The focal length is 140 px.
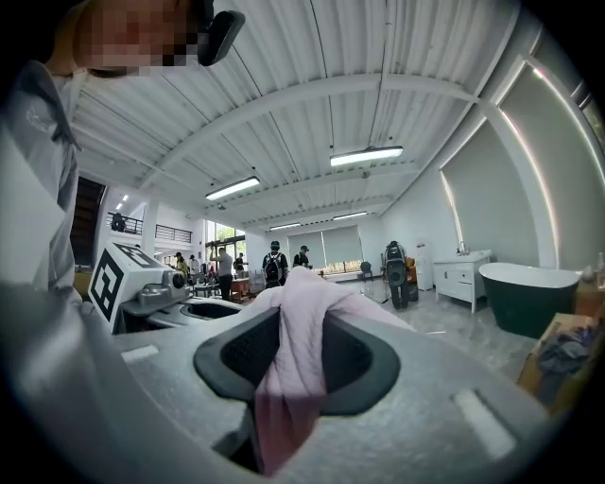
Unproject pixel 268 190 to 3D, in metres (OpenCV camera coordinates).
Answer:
(-0.699, -1.108, 3.145)

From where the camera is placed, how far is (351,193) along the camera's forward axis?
3815mm

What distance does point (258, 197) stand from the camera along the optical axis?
3.202 m

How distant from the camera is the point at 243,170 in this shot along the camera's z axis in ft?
7.858

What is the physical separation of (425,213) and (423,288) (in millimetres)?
1833

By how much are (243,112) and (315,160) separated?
151.0cm

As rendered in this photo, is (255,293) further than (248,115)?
Yes

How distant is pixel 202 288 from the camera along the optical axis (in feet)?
9.563

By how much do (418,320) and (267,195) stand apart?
12.091ft

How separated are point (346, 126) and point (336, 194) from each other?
2.188 metres

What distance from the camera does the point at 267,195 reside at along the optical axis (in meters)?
3.150

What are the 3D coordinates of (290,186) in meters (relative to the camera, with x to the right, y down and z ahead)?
(-0.192, -1.141, 3.020)

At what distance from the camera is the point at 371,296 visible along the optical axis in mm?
3323

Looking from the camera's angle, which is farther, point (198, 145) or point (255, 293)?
point (255, 293)

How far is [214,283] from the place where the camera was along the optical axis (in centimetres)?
329.4

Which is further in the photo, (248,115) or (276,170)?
(276,170)

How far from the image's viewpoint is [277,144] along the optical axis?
1910mm

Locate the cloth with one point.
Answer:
(304, 313)
